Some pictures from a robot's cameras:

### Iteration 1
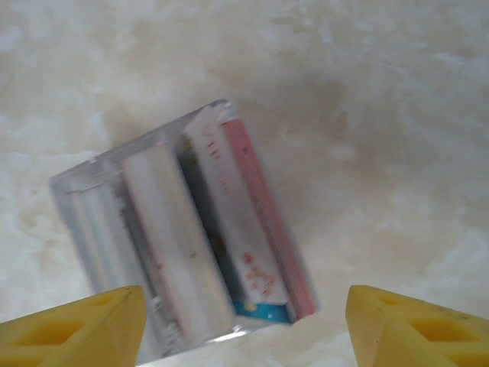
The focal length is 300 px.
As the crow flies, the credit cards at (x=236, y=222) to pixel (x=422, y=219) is 135mm.

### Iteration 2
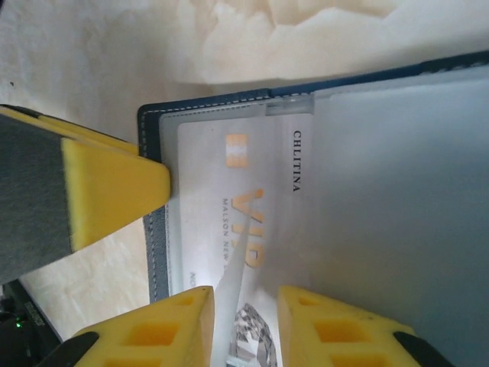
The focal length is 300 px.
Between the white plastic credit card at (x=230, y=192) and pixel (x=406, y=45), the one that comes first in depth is pixel (x=406, y=45).
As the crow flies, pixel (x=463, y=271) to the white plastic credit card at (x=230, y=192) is 69mm.
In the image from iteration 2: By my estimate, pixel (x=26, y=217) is 85mm from the camera.
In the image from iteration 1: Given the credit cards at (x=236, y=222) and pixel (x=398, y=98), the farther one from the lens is pixel (x=398, y=98).
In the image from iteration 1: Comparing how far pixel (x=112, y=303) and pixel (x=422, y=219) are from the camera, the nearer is pixel (x=112, y=303).
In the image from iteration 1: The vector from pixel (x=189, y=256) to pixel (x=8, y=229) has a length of 151mm.
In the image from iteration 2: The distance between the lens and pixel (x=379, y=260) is 78mm.
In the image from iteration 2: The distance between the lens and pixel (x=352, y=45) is 83mm.
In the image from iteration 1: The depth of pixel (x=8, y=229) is 197mm.
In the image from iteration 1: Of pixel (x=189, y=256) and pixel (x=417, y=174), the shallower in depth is pixel (x=189, y=256).
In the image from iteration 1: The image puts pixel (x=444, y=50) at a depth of 196mm.
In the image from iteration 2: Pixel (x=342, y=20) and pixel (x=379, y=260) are 67mm apart.
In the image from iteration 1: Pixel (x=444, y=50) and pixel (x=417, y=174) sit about 85mm from each other.
